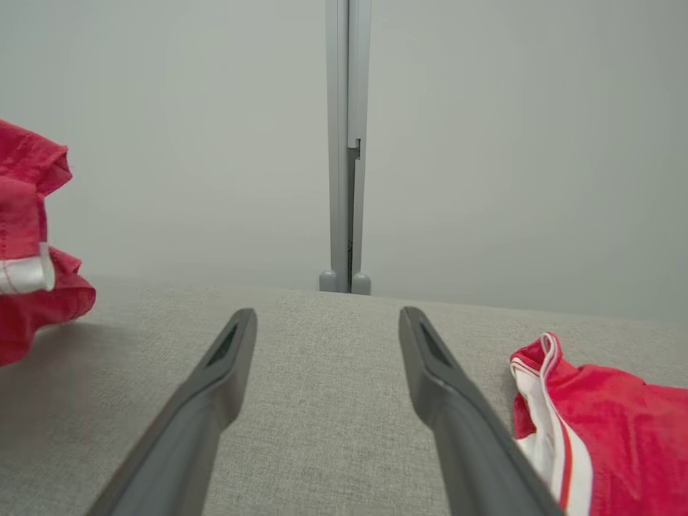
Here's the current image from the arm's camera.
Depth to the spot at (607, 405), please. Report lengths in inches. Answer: 8.2 in
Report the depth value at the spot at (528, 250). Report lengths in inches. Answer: 29.1 in
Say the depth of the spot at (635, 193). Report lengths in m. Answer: 0.692 m
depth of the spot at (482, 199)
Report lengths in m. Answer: 0.718 m
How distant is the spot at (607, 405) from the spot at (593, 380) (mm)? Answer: 28 mm
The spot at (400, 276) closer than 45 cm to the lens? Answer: no
